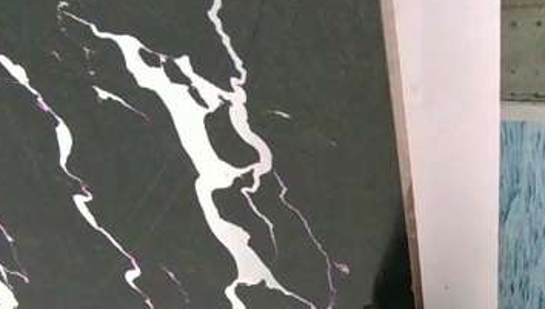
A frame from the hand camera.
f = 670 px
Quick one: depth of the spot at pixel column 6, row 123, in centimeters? approx. 15.9 centimeters
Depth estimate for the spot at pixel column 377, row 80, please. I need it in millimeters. approx. 110 millimeters
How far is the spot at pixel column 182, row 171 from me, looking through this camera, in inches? approx. 5.6 inches
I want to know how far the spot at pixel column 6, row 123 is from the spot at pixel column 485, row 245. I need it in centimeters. approx. 10.6 centimeters
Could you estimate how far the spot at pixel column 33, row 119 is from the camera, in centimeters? approx. 15.4 centimeters
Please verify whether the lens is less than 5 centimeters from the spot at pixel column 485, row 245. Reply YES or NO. NO
